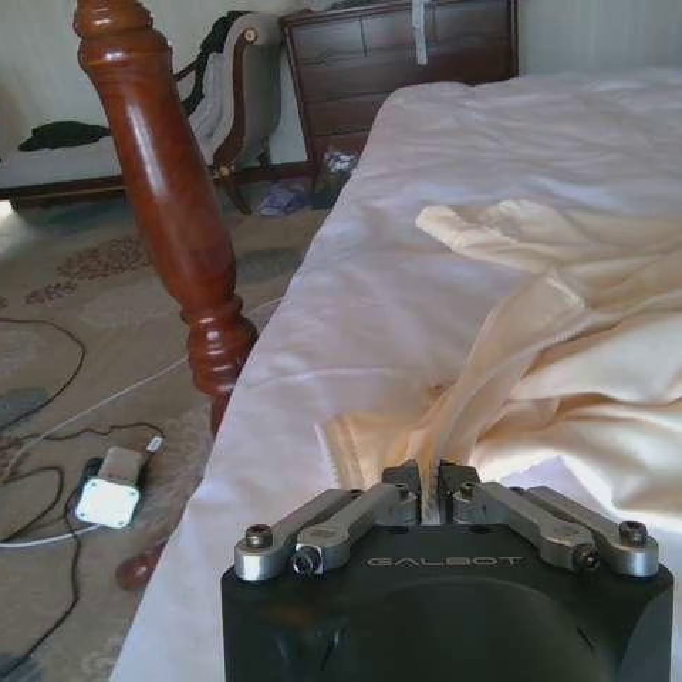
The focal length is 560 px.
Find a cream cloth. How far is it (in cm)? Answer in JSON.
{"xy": [671, 358], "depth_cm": 27.0}
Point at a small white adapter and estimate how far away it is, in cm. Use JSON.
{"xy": [108, 498], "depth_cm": 109.8}
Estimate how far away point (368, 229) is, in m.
0.62
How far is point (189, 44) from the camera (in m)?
3.25
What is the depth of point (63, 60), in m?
3.30
